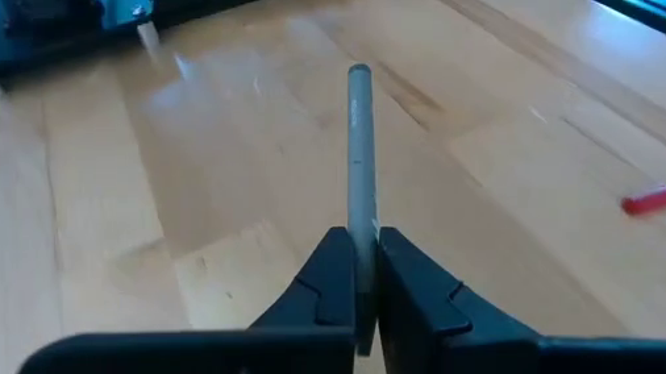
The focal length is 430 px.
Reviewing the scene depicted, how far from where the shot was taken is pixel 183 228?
0.196 metres

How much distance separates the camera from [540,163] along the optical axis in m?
0.207

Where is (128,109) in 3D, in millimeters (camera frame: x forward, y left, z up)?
(256, 124, 47)

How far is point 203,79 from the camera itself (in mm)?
270

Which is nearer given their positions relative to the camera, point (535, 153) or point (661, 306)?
point (661, 306)

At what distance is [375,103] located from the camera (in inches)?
9.63

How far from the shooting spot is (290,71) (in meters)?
0.270

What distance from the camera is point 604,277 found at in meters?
0.167

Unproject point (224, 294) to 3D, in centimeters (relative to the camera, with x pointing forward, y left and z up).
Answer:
(17.4, 4.4, -4.3)

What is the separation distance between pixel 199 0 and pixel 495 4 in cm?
22.0

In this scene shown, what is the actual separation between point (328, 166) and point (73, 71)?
0.202 m

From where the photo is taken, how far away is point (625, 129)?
21.8 cm

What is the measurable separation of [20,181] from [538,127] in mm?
275

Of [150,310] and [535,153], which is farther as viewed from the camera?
[535,153]

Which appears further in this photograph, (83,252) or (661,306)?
(83,252)

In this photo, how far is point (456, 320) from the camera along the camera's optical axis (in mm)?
62

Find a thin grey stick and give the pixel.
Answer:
(359, 160)

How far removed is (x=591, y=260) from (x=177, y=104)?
0.230m
